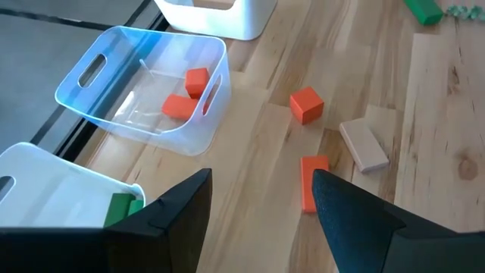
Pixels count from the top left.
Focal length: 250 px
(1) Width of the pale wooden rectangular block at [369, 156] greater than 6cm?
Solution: No.
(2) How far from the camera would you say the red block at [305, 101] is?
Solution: Roughly 29.5cm.
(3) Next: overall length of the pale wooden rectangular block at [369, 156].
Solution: Roughly 6.1cm.
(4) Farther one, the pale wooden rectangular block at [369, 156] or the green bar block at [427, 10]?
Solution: The green bar block.
